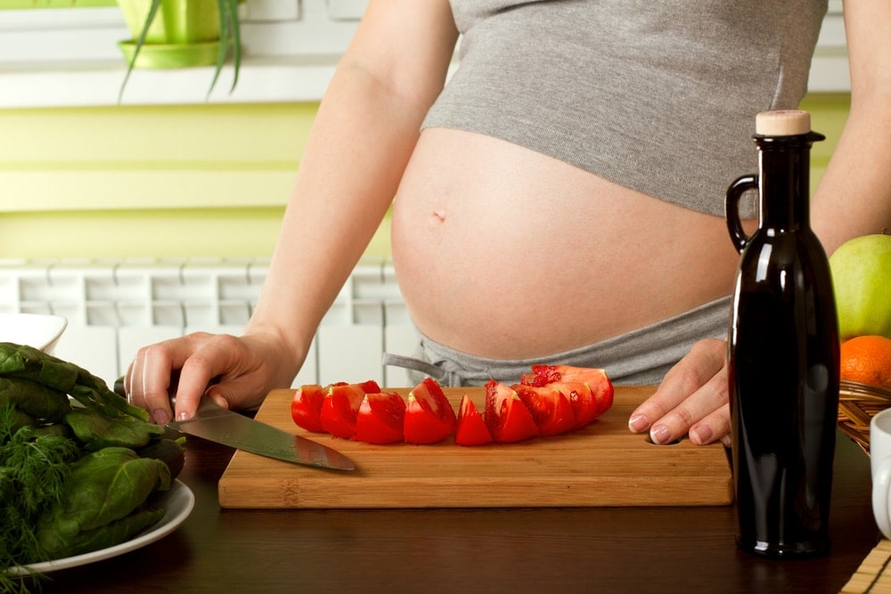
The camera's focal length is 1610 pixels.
**I'm wondering how far the sliced tomato located at x=576, y=378 is from the dark glass bottle located at x=783, y=353. Reply in plain English.**
They're about 33.0 cm apart.

**In this image, is the leafy green vegetable located at x=102, y=501 over 150 cm away from the camera?**
nope

**Which is farther from the spot the photo was taken from, the knife located at x=254, y=435 or the bottle cork located at x=782, y=123? Reply in plain English.**
The knife sits farther back.

**Please tell me the depth of the sliced tomato located at x=576, y=378 as seen from the camera. Reply in plain English.**
About 131.4 cm from the camera.

**Camera distance of the dark glass bottle located at x=783, y=353? Reply in plain English.**
100.2 cm from the camera.

